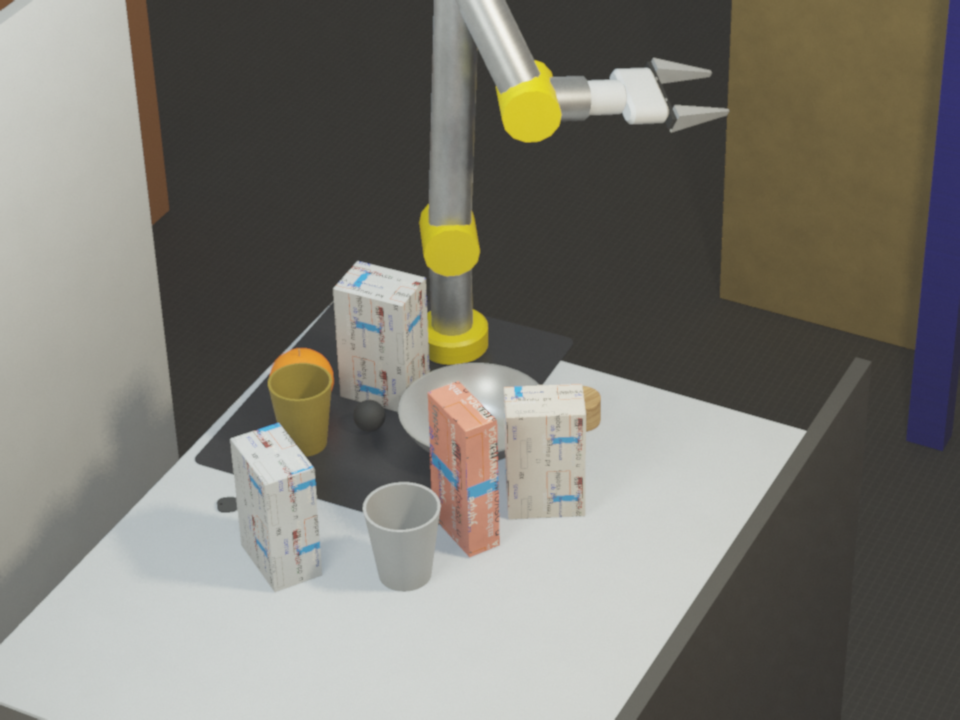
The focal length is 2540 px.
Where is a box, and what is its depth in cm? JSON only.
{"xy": [380, 333], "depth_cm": 311.5}
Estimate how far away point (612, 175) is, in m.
5.06
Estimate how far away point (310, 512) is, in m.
2.87
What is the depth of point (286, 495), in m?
2.84
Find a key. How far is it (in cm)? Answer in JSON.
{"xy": [227, 504], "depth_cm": 303.4}
